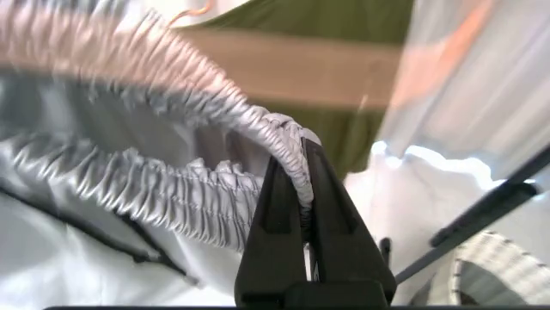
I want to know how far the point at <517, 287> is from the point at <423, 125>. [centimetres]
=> 69.6cm
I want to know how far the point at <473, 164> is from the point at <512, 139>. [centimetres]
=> 20.9cm
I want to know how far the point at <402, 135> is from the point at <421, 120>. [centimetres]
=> 10.2cm
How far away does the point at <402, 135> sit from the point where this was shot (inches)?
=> 49.6in
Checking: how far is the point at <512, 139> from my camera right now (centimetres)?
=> 113.4cm
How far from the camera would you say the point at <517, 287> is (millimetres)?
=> 704mm
